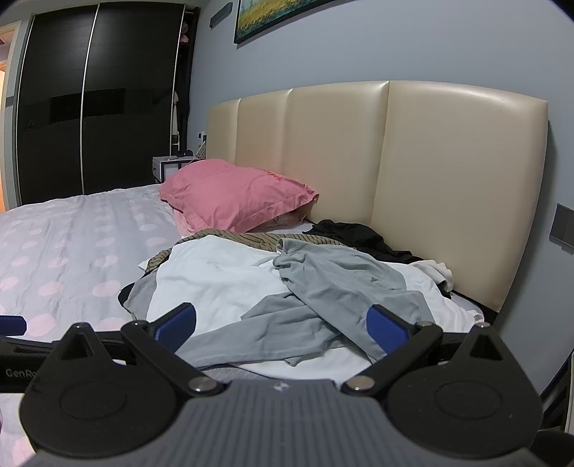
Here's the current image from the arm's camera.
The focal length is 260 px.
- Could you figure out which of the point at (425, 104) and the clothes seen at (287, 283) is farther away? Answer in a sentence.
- The point at (425, 104) is deeper.
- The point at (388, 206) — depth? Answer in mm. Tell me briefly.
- 739 millimeters or so.
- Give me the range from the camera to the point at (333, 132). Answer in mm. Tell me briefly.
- Roughly 854 millimeters from the viewpoint.
